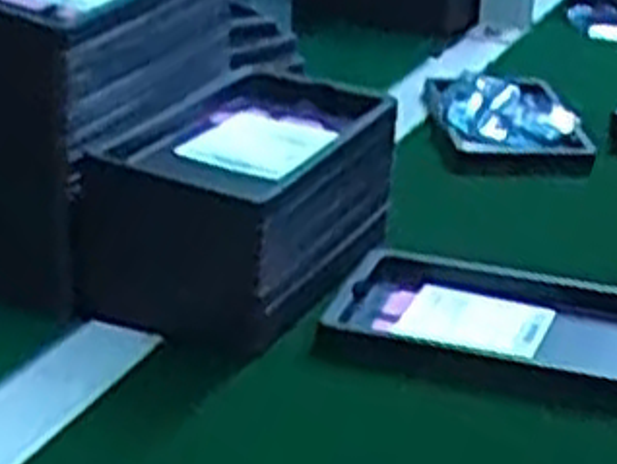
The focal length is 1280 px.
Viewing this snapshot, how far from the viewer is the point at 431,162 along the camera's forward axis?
81.6cm

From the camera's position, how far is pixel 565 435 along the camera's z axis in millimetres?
533

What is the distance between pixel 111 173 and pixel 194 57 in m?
0.10

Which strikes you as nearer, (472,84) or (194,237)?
(194,237)

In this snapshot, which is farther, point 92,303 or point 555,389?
point 92,303

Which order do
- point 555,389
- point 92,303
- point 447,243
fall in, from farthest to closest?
point 447,243, point 92,303, point 555,389

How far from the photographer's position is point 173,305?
1.911 feet

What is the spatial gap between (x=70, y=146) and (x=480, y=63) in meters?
0.53

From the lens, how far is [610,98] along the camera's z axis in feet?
3.51

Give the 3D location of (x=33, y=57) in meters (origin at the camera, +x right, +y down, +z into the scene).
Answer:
(-0.115, -0.074, 0.555)

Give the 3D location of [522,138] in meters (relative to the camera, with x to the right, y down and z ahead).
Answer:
(0.136, -0.059, 0.807)

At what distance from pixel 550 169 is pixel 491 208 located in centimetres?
4.3

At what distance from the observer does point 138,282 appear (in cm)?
58.6

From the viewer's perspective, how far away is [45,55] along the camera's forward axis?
551mm

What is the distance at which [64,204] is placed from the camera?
1.915 ft

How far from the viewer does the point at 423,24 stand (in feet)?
3.50

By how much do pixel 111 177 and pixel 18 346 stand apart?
0.361 feet

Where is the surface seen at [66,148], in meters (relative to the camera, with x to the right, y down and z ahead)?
(-0.105, -0.036, 0.571)

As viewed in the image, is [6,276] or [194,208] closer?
[194,208]

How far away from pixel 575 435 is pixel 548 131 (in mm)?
309

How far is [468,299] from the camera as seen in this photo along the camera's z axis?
0.63 m

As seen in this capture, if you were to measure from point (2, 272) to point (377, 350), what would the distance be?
18.2 centimetres

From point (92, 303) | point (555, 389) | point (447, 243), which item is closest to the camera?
point (555, 389)
